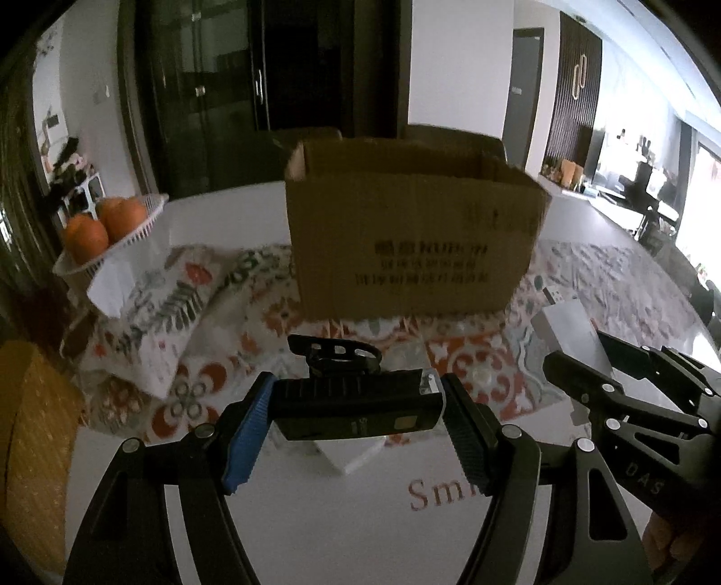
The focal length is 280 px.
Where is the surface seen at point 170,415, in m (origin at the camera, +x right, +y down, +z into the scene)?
(-0.173, 0.102, 0.200)

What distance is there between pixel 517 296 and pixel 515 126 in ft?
10.59

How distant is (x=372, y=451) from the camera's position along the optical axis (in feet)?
0.58

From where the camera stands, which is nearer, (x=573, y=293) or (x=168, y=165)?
(x=573, y=293)

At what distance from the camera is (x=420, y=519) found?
0.15m

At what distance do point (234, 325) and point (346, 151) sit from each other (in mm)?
233

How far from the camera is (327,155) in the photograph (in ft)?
0.94

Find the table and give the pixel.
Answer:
(338,531)

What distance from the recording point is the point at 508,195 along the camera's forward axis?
0.620ft

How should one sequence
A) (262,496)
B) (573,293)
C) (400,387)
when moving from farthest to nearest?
(573,293)
(262,496)
(400,387)

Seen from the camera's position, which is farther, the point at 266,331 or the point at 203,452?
the point at 266,331

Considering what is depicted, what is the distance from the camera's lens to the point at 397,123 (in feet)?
3.86

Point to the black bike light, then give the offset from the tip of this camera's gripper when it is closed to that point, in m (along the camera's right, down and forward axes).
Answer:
(356, 412), offset (0.000, 0.006, -0.030)

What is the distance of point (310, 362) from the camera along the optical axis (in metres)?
0.13

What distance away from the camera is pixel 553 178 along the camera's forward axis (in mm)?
1944

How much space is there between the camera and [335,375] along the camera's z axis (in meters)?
0.12

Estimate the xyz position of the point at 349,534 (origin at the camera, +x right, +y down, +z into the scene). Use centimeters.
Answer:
(-0.5, 15.9, 14.4)

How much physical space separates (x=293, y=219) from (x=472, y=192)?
0.14 m

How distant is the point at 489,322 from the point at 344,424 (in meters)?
0.24
